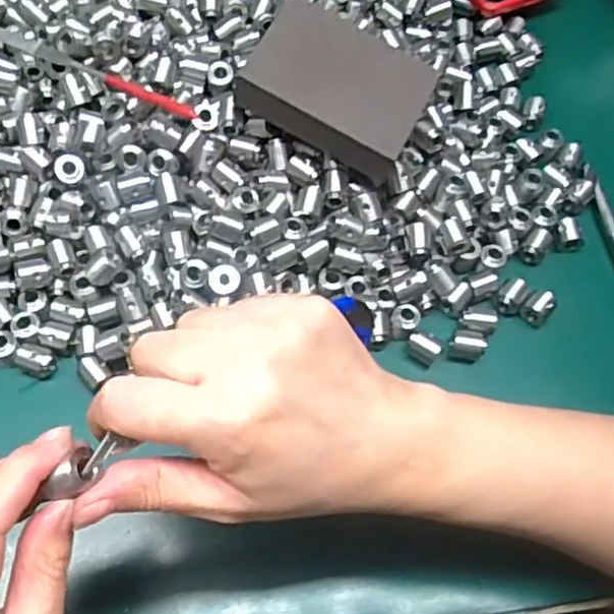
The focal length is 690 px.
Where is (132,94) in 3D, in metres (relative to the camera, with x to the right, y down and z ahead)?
(-0.104, -0.124, 0.404)

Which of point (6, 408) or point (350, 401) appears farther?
point (6, 408)

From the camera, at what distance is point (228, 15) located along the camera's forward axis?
45.6 cm

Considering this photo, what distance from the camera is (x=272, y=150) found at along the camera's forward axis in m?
0.412

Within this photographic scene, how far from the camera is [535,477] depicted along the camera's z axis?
0.283 meters

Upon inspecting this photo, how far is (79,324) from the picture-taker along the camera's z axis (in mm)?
382

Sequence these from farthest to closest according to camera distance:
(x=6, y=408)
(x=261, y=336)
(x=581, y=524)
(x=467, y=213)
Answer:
1. (x=467, y=213)
2. (x=6, y=408)
3. (x=581, y=524)
4. (x=261, y=336)

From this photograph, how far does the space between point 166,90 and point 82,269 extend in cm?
12.2

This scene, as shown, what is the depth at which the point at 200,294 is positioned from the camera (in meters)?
0.387

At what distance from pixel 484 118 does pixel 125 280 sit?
0.260m

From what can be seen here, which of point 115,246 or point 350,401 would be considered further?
point 115,246

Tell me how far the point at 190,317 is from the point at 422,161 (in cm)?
22.6

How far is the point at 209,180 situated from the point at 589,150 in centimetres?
38.7

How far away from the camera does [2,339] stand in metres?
0.369

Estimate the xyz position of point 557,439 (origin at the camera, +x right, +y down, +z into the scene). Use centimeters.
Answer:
(10.1, 5.5, 29.0)

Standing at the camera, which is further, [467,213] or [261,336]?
[467,213]

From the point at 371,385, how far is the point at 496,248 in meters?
0.193

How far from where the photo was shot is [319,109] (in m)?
0.382

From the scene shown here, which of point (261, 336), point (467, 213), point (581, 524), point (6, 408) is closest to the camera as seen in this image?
point (261, 336)

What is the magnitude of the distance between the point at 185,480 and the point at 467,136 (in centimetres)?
30.7

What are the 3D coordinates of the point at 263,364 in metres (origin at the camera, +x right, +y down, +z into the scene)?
(-0.016, 0.020, 0.237)

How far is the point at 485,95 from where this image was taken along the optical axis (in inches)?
19.23

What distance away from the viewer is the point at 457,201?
42.9cm
